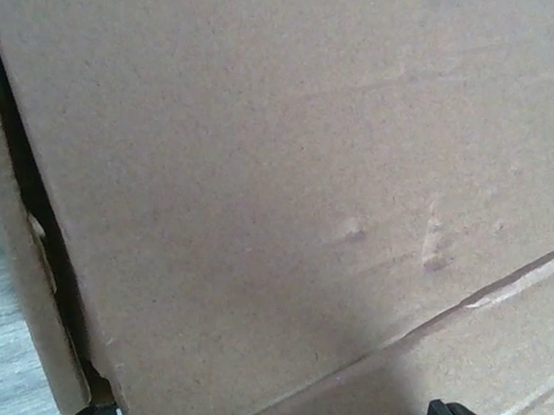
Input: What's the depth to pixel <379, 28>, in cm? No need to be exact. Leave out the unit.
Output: 11
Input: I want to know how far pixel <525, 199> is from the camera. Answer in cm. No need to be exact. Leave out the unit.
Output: 12
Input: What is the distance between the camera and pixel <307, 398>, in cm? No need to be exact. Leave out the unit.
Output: 9
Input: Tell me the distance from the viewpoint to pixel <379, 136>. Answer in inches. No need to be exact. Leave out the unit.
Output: 4
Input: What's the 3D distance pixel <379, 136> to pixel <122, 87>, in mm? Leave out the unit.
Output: 50
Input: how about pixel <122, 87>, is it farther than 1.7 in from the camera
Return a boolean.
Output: True
